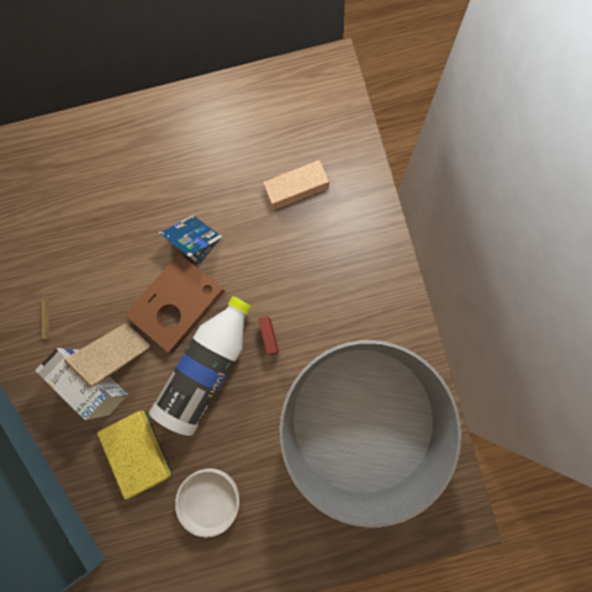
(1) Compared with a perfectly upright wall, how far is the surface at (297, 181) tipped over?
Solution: 90 degrees.
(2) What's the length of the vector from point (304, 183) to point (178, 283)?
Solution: 22.6 centimeters.
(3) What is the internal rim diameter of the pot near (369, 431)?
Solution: 19.3 centimeters.
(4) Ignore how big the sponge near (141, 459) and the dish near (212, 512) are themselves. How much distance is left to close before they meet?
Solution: 2.0 centimeters.
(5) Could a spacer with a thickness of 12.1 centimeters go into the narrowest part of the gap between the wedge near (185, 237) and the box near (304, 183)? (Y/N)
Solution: N.
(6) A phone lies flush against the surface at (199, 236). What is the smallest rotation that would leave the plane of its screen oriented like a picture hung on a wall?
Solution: 46 degrees.
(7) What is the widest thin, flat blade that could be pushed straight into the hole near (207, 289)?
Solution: 1.4 centimeters.
